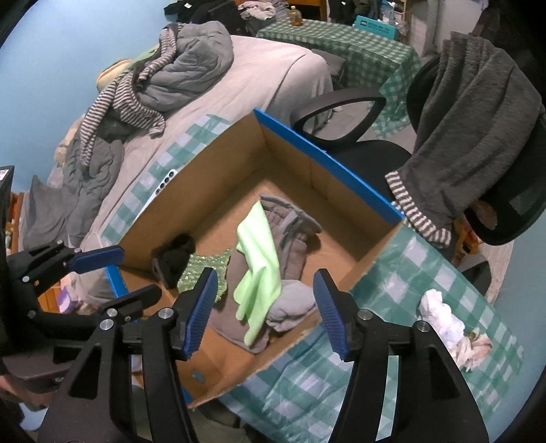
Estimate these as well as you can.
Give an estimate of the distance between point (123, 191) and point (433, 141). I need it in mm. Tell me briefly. Roughly 1151mm.
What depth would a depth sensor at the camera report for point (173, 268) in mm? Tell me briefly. 293mm.
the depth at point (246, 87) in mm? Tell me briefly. Somewhere near 789mm.
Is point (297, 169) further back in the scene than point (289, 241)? Yes
